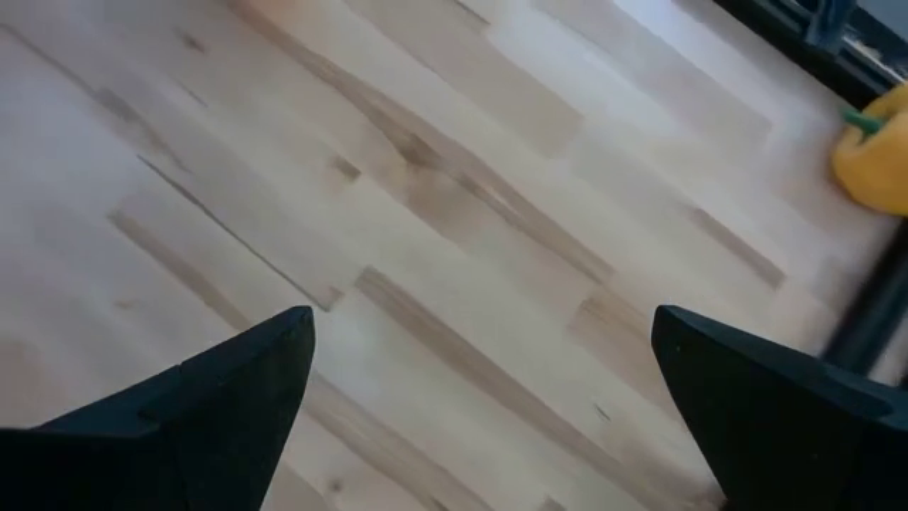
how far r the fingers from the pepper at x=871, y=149 33.8 cm
